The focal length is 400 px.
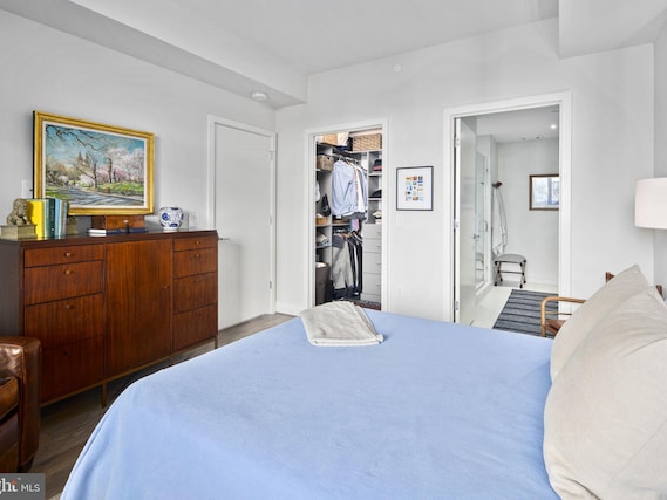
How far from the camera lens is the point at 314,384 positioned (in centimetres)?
140

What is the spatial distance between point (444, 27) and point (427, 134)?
88 cm

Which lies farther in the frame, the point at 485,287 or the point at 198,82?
the point at 485,287

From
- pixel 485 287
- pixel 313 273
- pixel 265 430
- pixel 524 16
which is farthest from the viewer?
pixel 485 287

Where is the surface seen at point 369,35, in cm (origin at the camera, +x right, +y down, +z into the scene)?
(32, -187, 350)

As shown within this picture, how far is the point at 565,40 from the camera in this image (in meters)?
2.84

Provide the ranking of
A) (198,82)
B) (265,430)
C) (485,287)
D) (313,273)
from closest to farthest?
1. (265,430)
2. (198,82)
3. (313,273)
4. (485,287)

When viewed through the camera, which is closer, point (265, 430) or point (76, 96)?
point (265, 430)

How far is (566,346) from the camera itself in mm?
1400

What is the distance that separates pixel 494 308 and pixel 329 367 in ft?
13.5

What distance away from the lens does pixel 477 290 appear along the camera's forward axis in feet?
18.0

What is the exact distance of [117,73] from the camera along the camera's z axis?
3.09 meters

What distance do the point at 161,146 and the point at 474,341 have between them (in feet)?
9.64

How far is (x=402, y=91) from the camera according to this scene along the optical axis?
3.90 meters

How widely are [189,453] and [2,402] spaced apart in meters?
1.10

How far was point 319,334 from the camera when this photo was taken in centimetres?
187

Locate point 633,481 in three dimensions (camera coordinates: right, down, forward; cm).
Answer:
(58, 45, 77)

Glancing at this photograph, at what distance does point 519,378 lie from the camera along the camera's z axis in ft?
4.72

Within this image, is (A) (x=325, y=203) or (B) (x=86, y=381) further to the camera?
(A) (x=325, y=203)

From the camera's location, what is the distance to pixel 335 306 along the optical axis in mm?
2215

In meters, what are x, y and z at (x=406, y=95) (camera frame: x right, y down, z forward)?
(0.70, -1.49, 3.88)

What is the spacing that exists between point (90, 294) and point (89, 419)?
2.45ft

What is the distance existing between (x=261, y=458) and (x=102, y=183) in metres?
2.68
